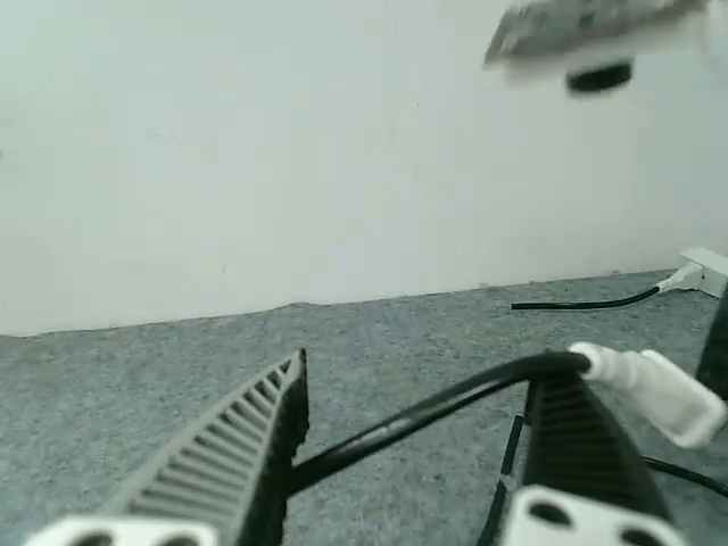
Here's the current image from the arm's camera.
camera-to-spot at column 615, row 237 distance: 19 inches.
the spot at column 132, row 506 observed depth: 3 inches.
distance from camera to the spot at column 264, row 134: 17 inches.
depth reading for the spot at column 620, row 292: 19 inches.
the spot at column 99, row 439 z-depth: 14 inches.
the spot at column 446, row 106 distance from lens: 17 inches.
